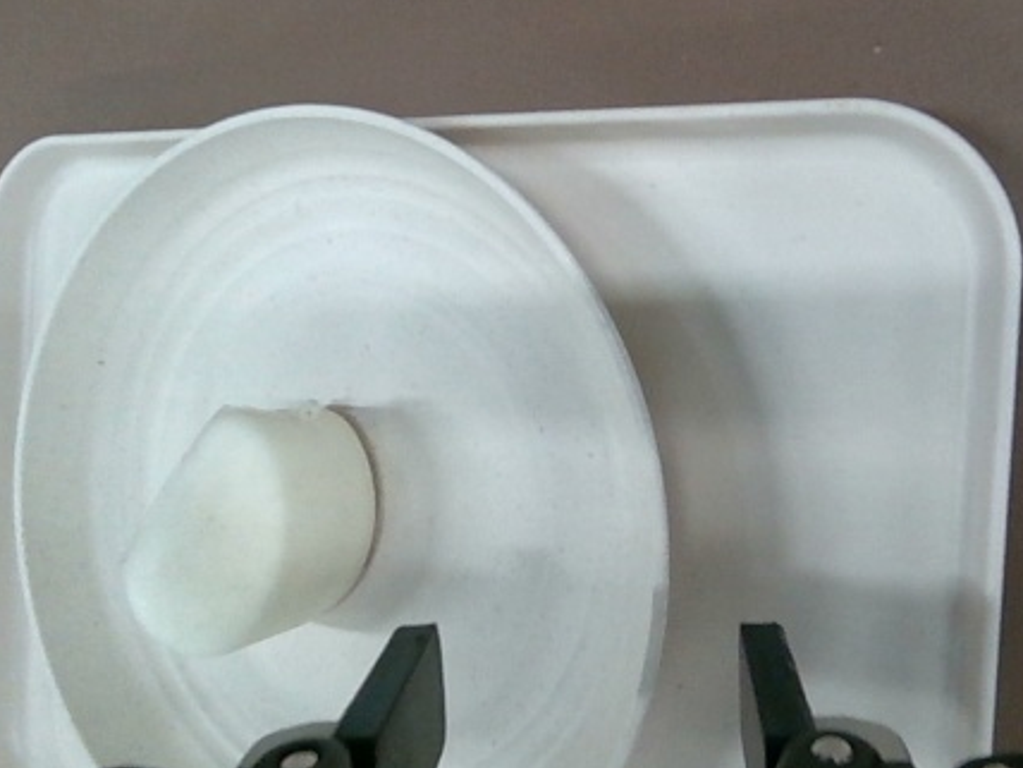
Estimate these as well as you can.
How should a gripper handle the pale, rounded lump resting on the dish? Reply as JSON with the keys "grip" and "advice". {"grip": "gentle", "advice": "Close the jaws slowly around its sides and lift it straight up, without squeezing hard in case it is soft."}
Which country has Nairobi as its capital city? Kenya
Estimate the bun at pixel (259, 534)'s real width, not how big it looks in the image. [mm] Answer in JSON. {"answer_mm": 51}
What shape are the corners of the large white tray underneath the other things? Rounded
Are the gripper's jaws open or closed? Open
